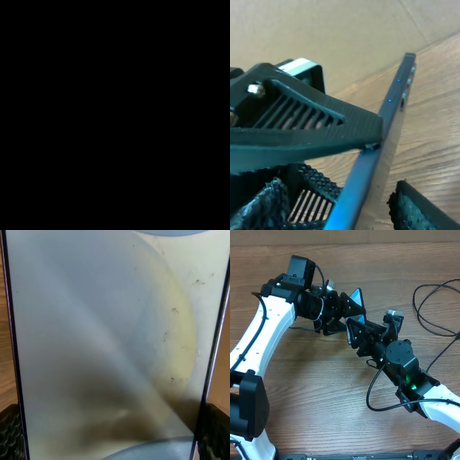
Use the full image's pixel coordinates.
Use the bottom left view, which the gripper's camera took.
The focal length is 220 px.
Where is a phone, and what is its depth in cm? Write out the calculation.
Location: (109, 338)
Edges: (12, 338), (219, 338)
Apparent size = 219 − 12 = 207 px
Real size ≈ 7.5 cm
Distance from the camera = focal length × real size ÷ apparent size = 220 × 7.5 ÷ 207 = 8.0 cm
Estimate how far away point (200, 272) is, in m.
0.07
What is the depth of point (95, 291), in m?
0.07
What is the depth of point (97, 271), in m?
0.07
